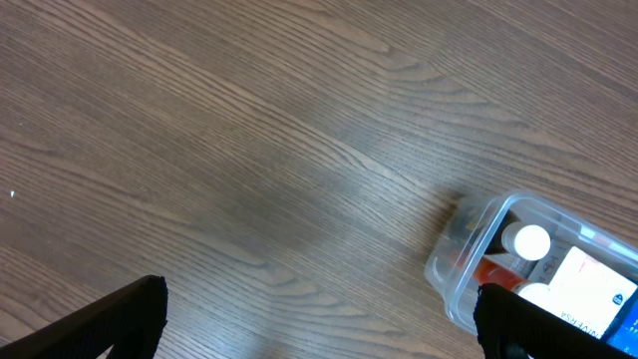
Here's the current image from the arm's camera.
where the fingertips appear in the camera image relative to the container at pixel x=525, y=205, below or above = below
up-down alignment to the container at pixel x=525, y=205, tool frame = 0.08 metres down
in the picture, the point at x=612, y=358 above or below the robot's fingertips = below
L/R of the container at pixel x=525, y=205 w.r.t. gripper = right
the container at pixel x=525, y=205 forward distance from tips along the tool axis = 0.18 metres
